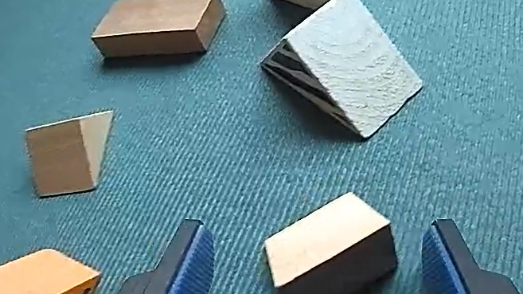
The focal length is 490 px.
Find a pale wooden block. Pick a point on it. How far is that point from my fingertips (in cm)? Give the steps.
Where the fingertips would meet: pixel (325, 236), depth ≈ 12.9 cm
Pale wooden block: pixel (331, 252), depth ≈ 10.9 cm
Forward = object depth - fingertip depth = 10.9 - 12.9 = -2.0 cm
Right of the fingertips ≈ 0.1 cm
Down from the fingertips ≈ -0.2 cm
Distance = √(forward² + right² + down²) = √((-2.0)² + 0.1² + (-0.2)²) = 2.0 cm
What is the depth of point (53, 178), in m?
0.168
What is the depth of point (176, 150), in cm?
17.2
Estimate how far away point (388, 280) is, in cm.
12.4
